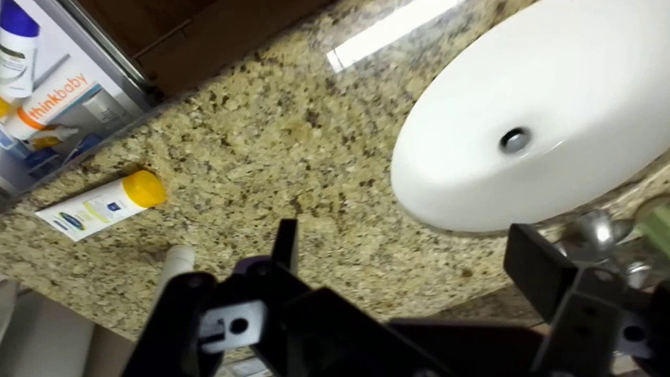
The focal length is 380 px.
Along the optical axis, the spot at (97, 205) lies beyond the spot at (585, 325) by 358mm.
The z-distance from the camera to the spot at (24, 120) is 497mm.
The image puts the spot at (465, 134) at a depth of 496mm.
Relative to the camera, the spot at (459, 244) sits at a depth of 599mm.
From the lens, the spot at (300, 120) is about 434mm away.
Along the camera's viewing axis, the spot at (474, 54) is 409mm out.
